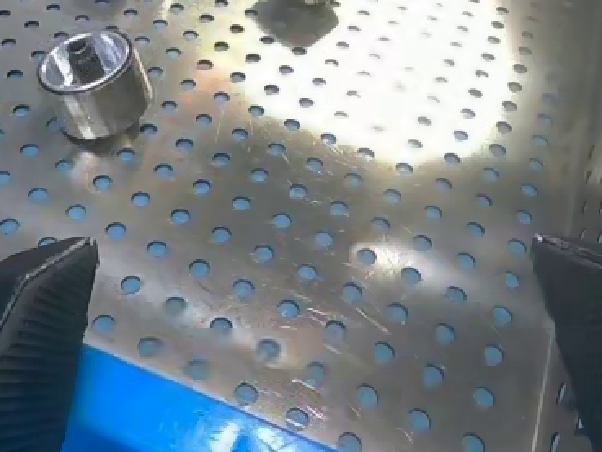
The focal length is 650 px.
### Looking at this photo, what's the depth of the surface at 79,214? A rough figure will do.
21 cm

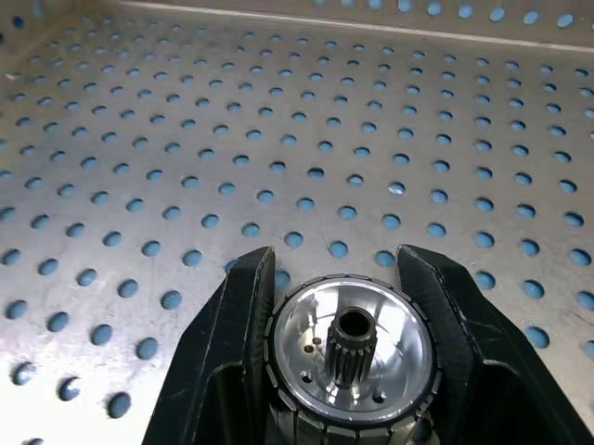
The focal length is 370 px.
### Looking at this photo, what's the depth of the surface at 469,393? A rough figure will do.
6 cm

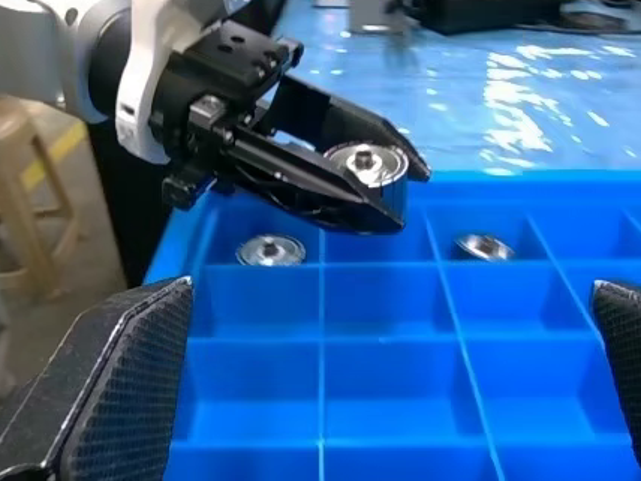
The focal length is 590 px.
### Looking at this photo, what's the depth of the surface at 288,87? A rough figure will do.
27 cm

